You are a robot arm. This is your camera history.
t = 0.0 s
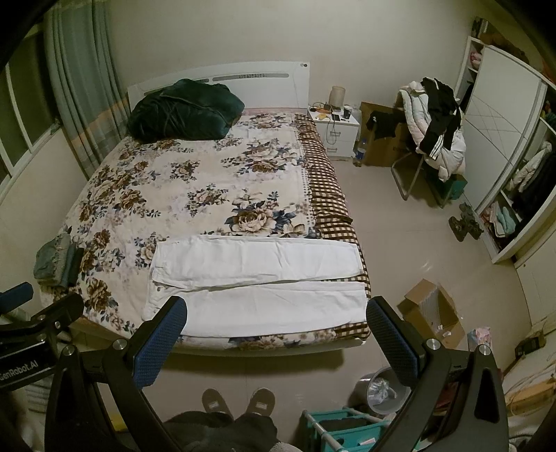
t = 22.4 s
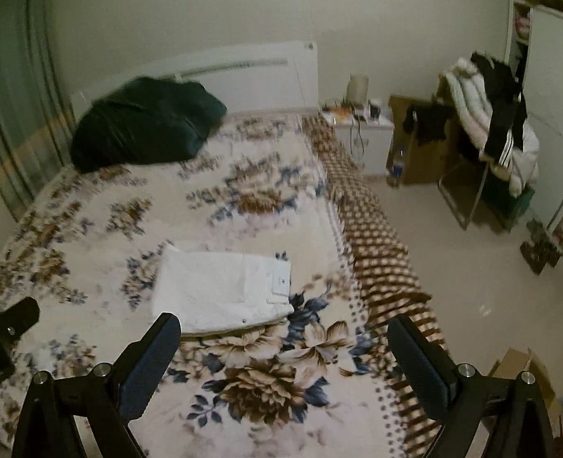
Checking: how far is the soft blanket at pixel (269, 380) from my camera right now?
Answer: 38.9 cm
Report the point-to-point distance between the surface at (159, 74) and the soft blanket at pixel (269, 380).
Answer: 168.2 cm
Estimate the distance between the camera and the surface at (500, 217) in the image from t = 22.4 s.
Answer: 134.3 cm
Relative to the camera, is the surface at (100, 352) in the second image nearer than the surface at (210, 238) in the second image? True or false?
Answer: true
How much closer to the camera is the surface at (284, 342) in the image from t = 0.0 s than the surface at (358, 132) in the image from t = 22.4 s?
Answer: 71.4 cm
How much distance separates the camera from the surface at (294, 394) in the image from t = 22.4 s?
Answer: 36.9 cm
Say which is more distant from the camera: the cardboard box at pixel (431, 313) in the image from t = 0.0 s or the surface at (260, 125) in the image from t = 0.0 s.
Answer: the surface at (260, 125) in the image from t = 0.0 s
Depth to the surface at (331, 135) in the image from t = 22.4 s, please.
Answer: 113.0 cm
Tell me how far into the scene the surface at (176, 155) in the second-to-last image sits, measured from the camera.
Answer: 115.6 cm
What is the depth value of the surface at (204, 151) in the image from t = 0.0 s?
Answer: 119.2 cm
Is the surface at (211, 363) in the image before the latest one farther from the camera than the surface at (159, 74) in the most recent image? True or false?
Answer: false
